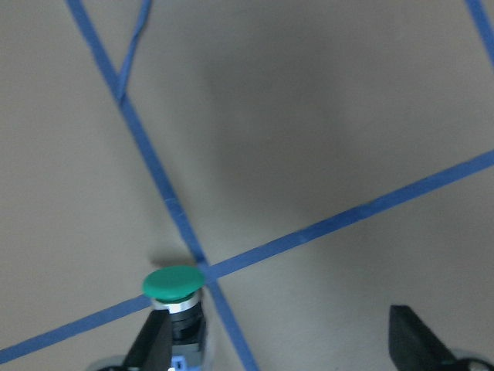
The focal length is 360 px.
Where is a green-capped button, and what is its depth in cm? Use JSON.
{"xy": [172, 284], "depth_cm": 23.3}
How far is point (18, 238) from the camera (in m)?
0.250
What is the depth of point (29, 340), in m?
0.257
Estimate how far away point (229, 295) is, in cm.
24.9
